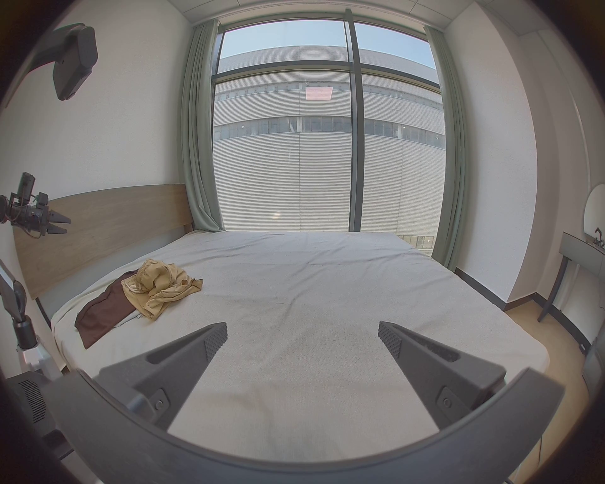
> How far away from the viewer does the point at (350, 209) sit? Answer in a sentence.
Relative to the camera, the point at (350, 209) sits at a depth of 1.5 m.
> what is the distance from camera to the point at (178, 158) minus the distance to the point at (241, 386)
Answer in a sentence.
How much farther the point at (178, 158) is than the point at (241, 386) from the camera: 1.0 m.
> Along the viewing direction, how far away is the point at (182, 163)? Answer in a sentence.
The scene depth at the point at (182, 163) is 1.2 m.
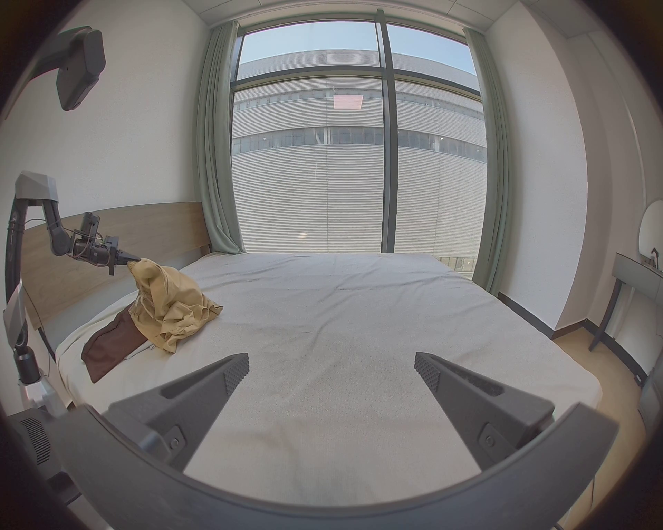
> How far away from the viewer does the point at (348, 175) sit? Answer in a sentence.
Relative to the camera, the point at (348, 175) sits at a depth of 1.4 m.
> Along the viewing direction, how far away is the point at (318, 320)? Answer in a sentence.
The scene depth at the point at (318, 320) is 0.6 m.
